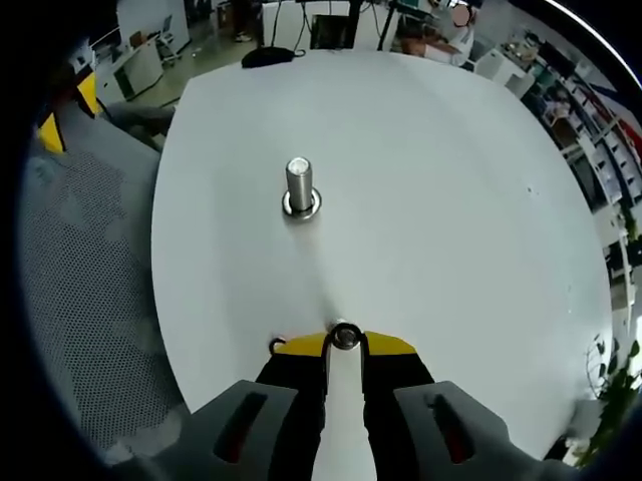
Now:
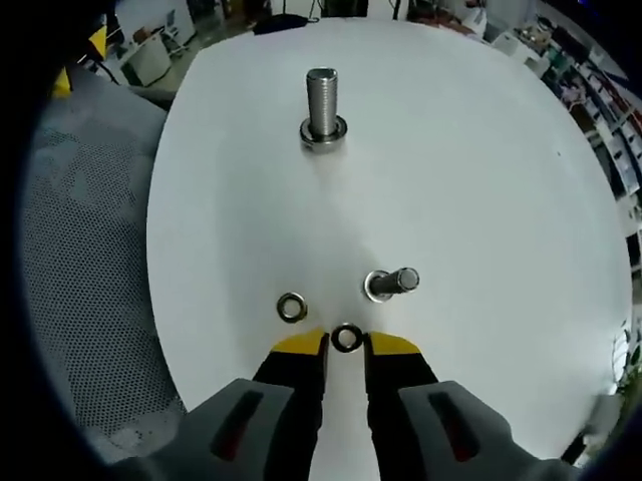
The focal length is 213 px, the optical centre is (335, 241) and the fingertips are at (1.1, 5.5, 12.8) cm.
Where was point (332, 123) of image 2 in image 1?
[308, 200]
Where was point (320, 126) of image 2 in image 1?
[298, 204]
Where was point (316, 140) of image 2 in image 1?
[295, 214]
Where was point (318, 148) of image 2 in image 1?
[297, 220]
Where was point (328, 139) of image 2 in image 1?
[305, 214]
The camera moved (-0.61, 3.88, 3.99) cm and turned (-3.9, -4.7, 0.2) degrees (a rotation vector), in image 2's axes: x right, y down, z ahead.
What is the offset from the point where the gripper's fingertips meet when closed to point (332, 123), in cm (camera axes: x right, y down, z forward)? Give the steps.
Match in image 1: (308, 200)
Lens distortion: too large to triangulate
Depth: about 13.7 cm
Right of the camera: about -0.2 cm
Down from the camera: about -8.5 cm
Offset = (right, down, depth) - fingertips = (-0.2, -8.5, 13.7) - (1.1, 5.5, 12.8) = (-1.3, -14.0, 0.9) cm
Between the fingers? no
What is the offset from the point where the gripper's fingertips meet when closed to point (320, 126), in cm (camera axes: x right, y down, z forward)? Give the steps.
Match in image 1: (298, 204)
Lens distortion: too large to triangulate
Depth: about 13.7 cm
Right of the camera: about -1.1 cm
Down from the camera: about -8.3 cm
Offset = (right, down, depth) - fingertips = (-1.1, -8.3, 13.7) - (1.1, 5.5, 12.8) = (-2.2, -13.8, 0.9) cm
Between the fingers? no
